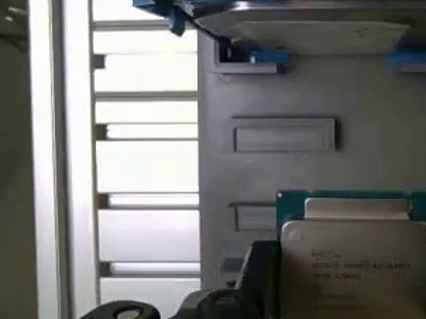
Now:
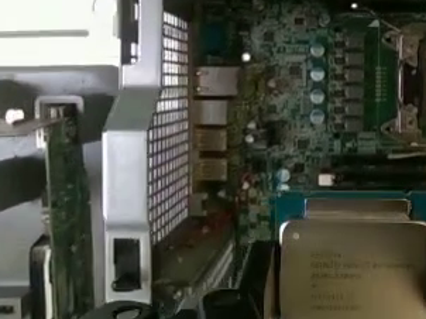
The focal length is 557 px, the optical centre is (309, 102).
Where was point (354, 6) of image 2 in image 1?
out of view
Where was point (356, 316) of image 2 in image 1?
moved
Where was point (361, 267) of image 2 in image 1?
moved
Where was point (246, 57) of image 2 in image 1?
out of view
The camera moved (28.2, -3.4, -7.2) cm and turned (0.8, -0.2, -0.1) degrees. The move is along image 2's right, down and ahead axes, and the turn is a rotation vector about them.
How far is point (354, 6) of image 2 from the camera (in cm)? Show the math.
Same point in image 1: out of view, so can't triangulate
Estimated depth ≈ 34.6 cm
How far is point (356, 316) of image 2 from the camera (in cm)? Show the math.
Same point in image 1: it moved, so can't triangulate
Estimated depth ≈ 13.4 cm
